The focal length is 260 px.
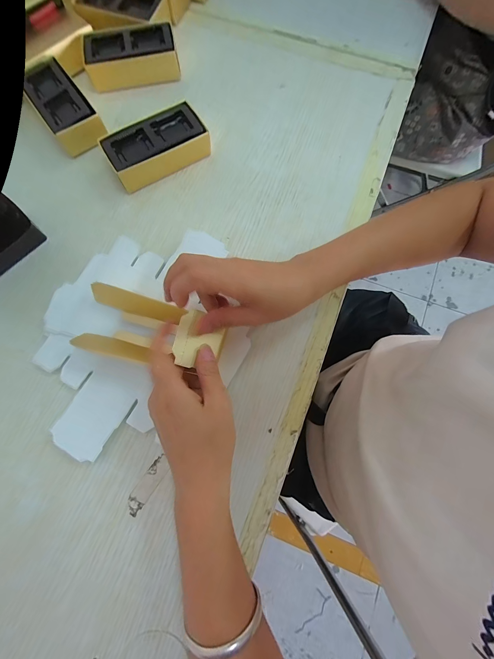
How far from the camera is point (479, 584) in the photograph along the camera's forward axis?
13.2 centimetres

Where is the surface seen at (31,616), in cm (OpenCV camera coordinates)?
(-18.4, 24.5, 22.6)

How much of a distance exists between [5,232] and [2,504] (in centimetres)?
25.9

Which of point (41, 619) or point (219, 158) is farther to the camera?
point (219, 158)

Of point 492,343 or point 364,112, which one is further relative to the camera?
point 364,112

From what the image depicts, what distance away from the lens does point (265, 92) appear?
13.96 inches

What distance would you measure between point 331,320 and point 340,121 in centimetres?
26.6

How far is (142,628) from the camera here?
0.23m

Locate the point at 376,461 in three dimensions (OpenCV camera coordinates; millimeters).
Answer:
(111, 113, 227)

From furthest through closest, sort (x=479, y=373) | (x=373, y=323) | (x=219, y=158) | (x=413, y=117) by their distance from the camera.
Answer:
1. (x=413, y=117)
2. (x=373, y=323)
3. (x=219, y=158)
4. (x=479, y=373)

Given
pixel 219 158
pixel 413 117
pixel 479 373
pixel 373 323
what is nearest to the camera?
pixel 479 373

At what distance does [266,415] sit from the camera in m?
0.26

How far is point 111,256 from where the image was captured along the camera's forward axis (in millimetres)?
286

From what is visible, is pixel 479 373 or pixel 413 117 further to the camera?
pixel 413 117

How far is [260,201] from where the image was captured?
1.036 ft

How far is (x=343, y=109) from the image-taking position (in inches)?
13.70

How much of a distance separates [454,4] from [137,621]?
32.80 inches

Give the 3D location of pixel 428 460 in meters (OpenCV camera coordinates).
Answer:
(0.127, 0.092, 0.186)

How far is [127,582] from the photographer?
0.761 feet

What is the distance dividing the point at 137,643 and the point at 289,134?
545 millimetres

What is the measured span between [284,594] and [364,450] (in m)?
0.94

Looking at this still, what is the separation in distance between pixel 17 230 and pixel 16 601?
337 millimetres

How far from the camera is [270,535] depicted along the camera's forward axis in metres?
0.88
